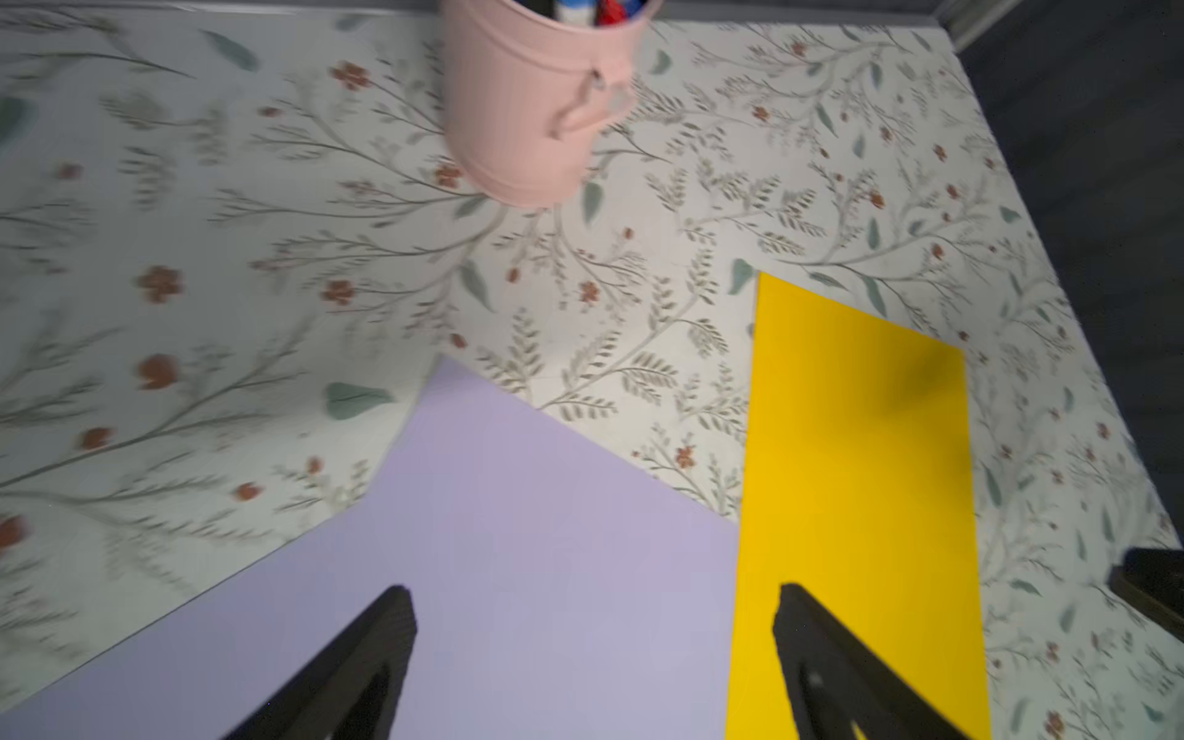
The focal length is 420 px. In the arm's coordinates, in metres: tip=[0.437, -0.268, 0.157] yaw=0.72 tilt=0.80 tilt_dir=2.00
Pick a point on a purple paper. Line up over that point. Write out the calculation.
Purple paper: at (565, 568)
Going straight down, the gripper lands at: (518, 543)
Gap right in the picture ≈ 0.026 m
Gap up in the picture ≈ -0.012 m
Picture right, in the arm's axes = (cos(yaw), sin(yaw)) = (cos(0.72), sin(0.72)) = (0.752, 0.659)
Picture up, in the arm's axes = (-sin(yaw), cos(yaw)) = (-0.659, 0.752)
Move = gap right × picture right + gap up × picture up = 0.026 × (0.752, 0.659) + (-0.012) × (-0.659, 0.752) = (0.027, 0.008) m
New position = tip + move = (0.437, -0.268) + (0.027, 0.008) = (0.464, -0.260) m
Length of the move = √(0.027² + 0.008²) = 0.028 m
Already lined up (within 0.02 m)? 0.028 ≥ 0.02, so no
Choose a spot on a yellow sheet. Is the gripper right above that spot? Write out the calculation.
Yellow sheet: at (857, 520)
Going straight down, the gripper lands at: (518, 543)
Gap right in the picture ≈ 0.232 m
Gap up in the picture ≈ 0.007 m
Picture right, in the arm's axes = (cos(yaw), sin(yaw)) = (cos(0.72), sin(0.72)) = (0.752, 0.659)
Picture up, in the arm's axes = (-sin(yaw), cos(yaw)) = (-0.659, 0.752)
Move = gap right × picture right + gap up × picture up = 0.232 × (0.752, 0.659) + 0.007 × (-0.659, 0.752) = (0.170, 0.158) m
New position = tip + move = (0.437, -0.268) + (0.170, 0.158) = (0.607, -0.110) m
Length of the move = √(0.170² + 0.158²) = 0.232 m
Lined up (within 0.02 m)? 0.232 ≥ 0.02, so no
